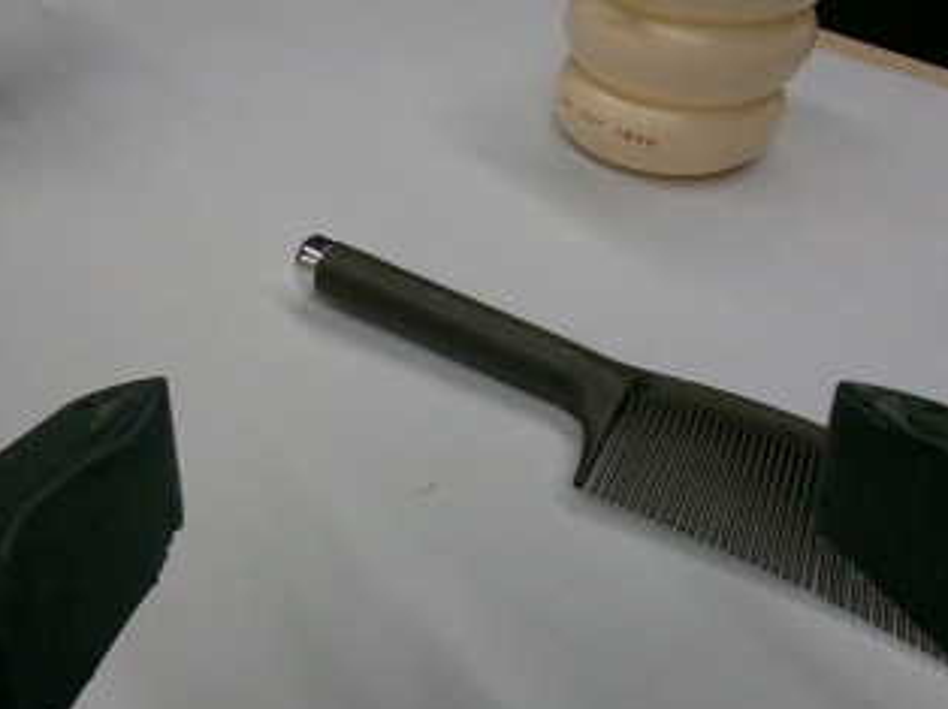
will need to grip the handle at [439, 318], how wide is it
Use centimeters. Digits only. 1.9
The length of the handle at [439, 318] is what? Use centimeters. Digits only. 11.1
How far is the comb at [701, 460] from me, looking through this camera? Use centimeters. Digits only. 17.3
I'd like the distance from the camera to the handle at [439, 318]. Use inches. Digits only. 7.9
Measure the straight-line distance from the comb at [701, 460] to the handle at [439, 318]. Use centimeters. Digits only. 8.5
